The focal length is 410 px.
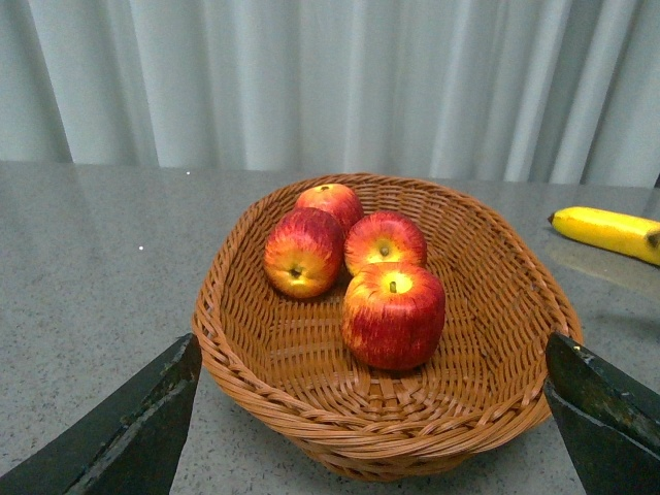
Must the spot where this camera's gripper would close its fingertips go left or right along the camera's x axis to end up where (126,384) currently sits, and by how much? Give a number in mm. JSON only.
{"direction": "left", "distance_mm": 48}

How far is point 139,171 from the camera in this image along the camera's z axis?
0.659m

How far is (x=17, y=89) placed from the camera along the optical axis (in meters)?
0.640

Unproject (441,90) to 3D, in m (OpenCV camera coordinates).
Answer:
(0.168, -0.244, 0.611)

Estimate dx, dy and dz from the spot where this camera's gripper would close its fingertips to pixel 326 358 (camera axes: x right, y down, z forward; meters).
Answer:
(-0.011, 0.052, 0.187)

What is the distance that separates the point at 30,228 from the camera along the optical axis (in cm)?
48.1

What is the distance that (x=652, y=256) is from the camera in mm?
426

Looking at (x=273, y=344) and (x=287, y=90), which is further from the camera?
(x=287, y=90)

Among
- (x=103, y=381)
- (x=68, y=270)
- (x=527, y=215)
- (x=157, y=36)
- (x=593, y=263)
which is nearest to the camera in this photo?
(x=103, y=381)

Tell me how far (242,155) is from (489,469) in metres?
0.592

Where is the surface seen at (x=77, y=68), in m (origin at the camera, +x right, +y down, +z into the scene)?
(-0.381, -0.281, 0.618)

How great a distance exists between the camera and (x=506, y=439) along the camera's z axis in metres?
0.171

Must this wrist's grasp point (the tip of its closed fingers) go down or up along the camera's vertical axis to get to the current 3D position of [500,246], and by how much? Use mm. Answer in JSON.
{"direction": "up", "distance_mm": 27}

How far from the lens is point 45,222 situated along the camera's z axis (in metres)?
0.495

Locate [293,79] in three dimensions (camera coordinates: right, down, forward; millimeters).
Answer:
(-56, -268, 633)

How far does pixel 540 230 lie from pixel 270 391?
1.417ft

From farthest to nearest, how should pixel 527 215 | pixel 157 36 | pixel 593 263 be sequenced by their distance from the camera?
1. pixel 157 36
2. pixel 527 215
3. pixel 593 263

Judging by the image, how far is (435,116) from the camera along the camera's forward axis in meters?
0.634

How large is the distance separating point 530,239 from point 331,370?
320 mm

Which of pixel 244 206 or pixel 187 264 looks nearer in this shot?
pixel 187 264

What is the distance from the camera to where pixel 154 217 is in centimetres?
51.0

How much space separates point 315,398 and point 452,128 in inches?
19.92

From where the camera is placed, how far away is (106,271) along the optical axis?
0.401m

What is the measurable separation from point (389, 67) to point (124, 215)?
0.424 m

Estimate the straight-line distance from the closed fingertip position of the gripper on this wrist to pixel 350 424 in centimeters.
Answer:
9.4

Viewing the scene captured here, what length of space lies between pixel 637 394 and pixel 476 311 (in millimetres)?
266

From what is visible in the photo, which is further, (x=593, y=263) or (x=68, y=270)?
(x=593, y=263)
